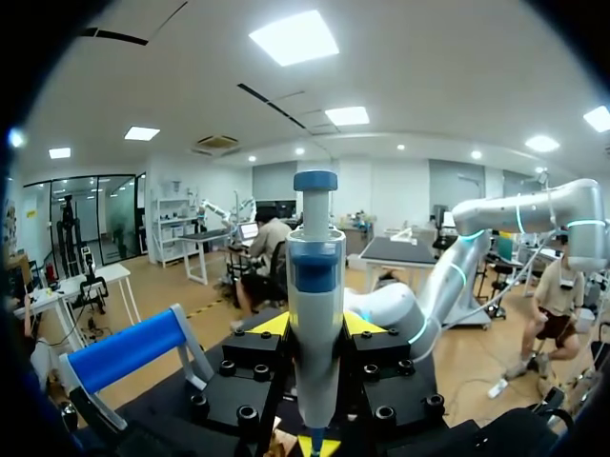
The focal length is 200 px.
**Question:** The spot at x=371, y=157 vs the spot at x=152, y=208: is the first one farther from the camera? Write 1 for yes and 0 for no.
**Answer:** 1

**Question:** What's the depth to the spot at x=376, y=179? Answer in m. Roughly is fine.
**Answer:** Roughly 4.9 metres

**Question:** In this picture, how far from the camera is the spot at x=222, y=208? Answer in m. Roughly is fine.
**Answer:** Roughly 5.4 metres

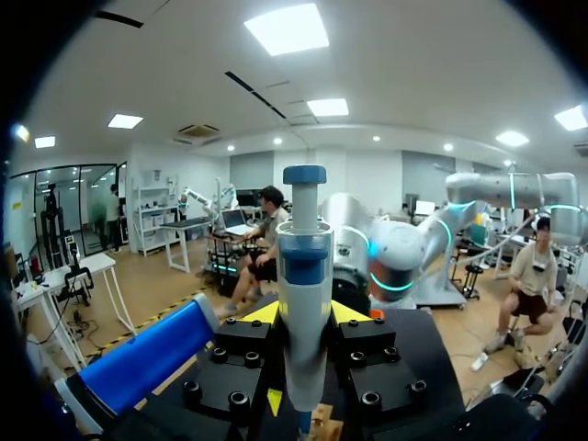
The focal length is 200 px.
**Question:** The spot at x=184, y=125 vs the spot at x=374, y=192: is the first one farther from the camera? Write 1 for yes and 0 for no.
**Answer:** 0

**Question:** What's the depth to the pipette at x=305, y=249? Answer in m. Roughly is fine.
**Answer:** Roughly 0.1 metres

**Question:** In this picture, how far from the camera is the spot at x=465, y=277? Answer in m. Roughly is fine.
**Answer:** Roughly 2.4 metres

